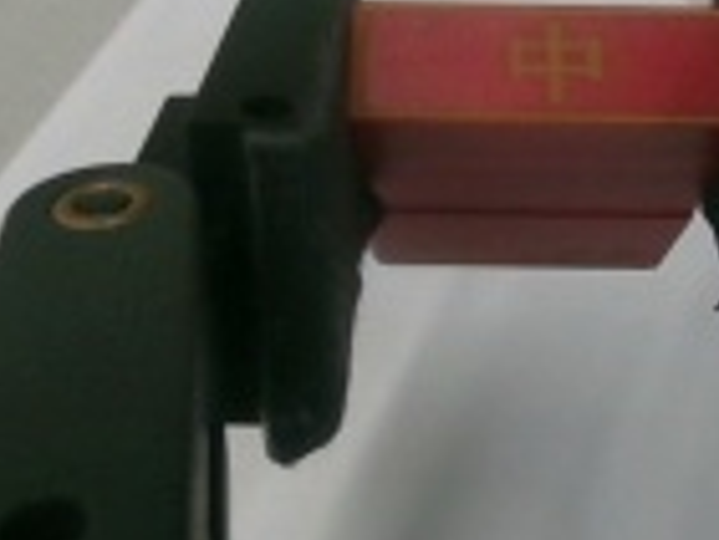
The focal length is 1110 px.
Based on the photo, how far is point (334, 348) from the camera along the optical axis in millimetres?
90

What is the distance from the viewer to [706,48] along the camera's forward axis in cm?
9.6

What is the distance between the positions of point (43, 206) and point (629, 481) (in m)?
0.104

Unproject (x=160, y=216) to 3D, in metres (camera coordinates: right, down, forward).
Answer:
(-0.013, -0.004, 0.077)

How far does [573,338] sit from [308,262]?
0.086 metres

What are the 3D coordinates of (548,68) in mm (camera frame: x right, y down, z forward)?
(17, -18, 96)

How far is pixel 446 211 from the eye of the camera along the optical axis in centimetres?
11.1

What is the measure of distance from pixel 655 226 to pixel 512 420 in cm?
5.3

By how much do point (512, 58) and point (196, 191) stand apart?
0.031 meters

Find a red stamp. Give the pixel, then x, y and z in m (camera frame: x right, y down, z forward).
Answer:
(548, 135), at (0.017, -0.012, 0.097)

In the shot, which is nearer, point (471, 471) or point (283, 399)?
point (283, 399)

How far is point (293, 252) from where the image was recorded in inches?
3.30

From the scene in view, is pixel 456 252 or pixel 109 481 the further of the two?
pixel 456 252

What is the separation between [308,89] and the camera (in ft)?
0.279

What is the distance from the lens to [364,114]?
9.5 centimetres

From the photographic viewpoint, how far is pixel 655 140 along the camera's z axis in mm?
98

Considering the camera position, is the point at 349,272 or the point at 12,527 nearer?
the point at 12,527

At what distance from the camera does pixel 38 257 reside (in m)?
0.074
